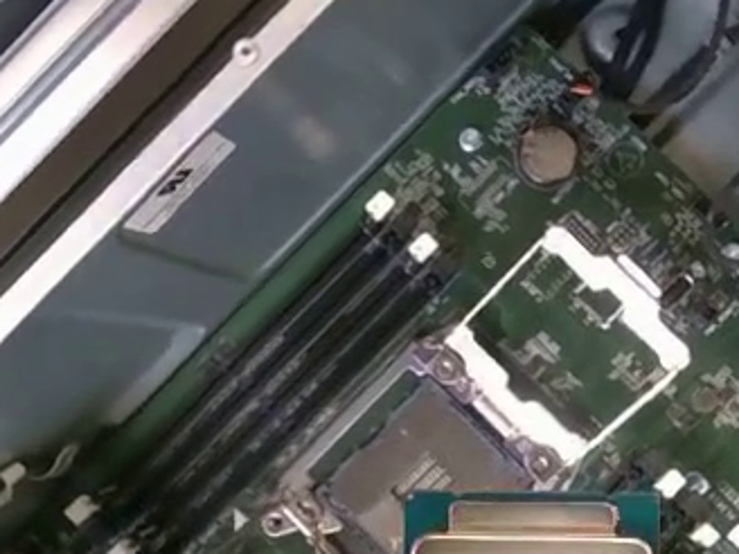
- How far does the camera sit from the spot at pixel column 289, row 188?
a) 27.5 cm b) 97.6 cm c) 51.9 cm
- a
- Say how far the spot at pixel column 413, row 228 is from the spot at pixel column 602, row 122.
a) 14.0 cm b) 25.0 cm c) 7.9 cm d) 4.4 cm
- c
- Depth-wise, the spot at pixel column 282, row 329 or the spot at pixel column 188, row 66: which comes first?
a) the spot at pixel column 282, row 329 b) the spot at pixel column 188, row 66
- b
